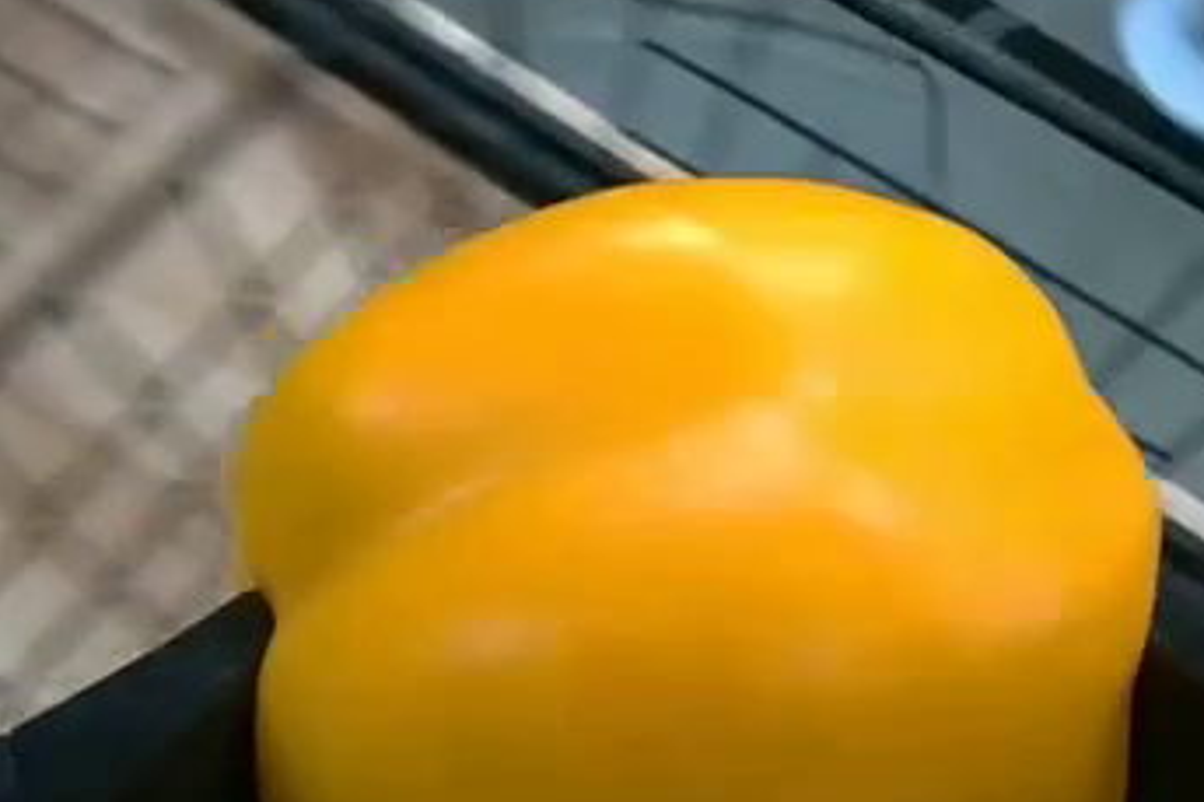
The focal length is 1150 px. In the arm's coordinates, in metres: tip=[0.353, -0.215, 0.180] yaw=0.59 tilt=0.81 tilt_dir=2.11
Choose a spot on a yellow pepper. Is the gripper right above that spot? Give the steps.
Yellow pepper: pixel (701, 590)
Going straight down, the gripper lands at: (721, 652)
Gap right in the picture ≈ -0.006 m
Gap up in the picture ≈ -0.004 m
Picture right, in the arm's axes = (cos(yaw), sin(yaw)) = (cos(0.59), sin(0.59)) = (0.831, 0.556)
Picture up, in the arm's axes = (-sin(yaw), cos(yaw)) = (-0.556, 0.831)
Move = gap right × picture right + gap up × picture up = -0.006 × (0.831, 0.556) + (-0.004) × (-0.556, 0.831) = (-0.003, -0.007) m
Target = tip + move = (0.353, -0.215) + (-0.003, -0.007) = (0.350, -0.222) m
Distance to move = √((-0.003)² + (-0.007)²) = 0.008 m
Lined up (within 0.02 m)? 0.008 < 0.02, so yes
